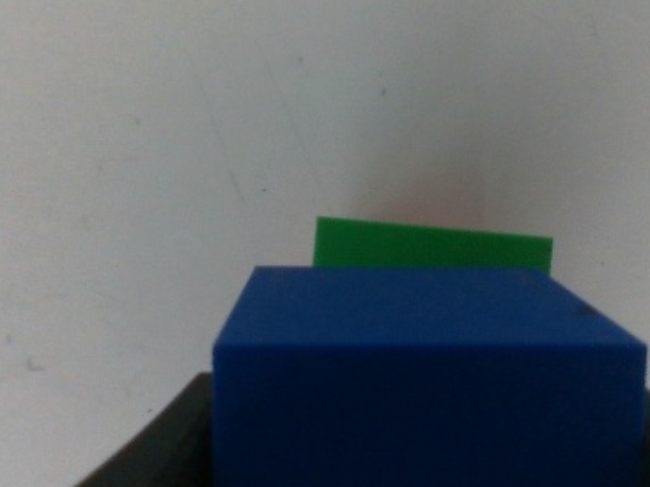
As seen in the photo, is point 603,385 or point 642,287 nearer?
point 603,385

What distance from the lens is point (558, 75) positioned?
0.871 ft

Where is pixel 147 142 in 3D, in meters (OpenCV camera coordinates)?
(-0.057, -0.033, 0.262)

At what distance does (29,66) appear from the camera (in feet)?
0.864

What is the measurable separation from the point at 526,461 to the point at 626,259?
0.177 metres

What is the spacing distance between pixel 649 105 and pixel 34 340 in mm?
215

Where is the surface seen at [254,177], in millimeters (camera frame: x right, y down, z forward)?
(-23, -21, 262)

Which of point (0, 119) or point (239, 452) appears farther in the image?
point (0, 119)

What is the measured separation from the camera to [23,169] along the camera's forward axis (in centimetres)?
26.1

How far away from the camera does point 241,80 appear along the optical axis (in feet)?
0.866

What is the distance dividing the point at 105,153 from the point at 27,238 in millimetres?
36

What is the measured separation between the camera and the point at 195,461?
100 mm

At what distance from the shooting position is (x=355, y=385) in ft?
0.326

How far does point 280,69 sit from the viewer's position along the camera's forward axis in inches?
10.41

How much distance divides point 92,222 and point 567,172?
0.156m

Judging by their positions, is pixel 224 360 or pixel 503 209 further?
pixel 503 209

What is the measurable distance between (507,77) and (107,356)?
15.9 cm

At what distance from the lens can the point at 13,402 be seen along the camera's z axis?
0.842ft

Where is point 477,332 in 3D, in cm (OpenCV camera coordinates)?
(2.0, 1.2, 10.6)

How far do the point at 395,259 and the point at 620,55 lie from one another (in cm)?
14.4

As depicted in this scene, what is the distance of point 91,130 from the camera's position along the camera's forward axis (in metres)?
0.262
